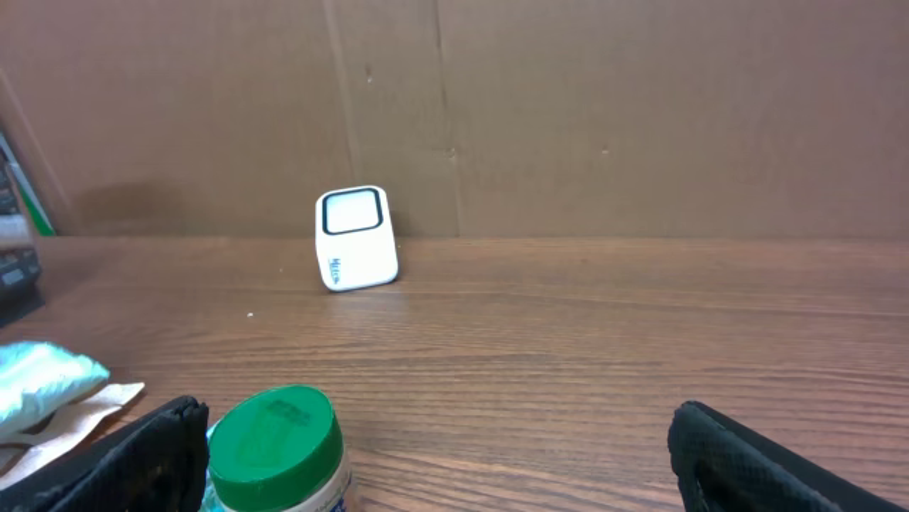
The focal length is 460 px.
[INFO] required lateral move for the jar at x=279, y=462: left
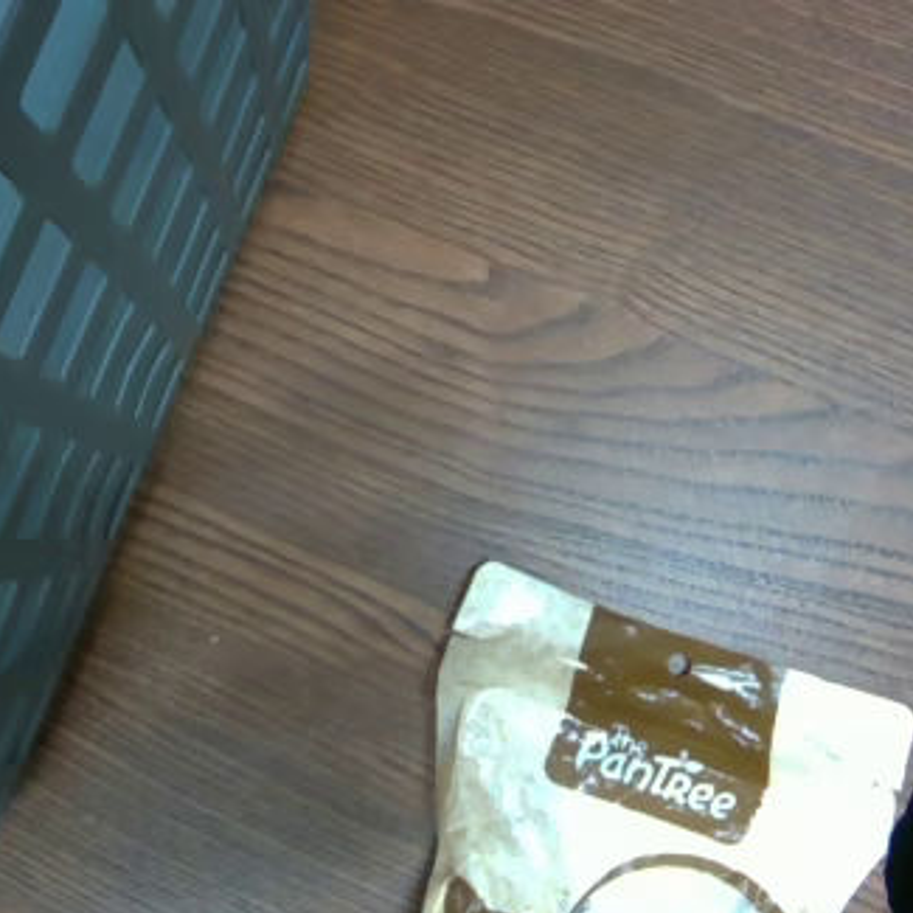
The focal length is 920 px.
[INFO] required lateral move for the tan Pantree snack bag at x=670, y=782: right
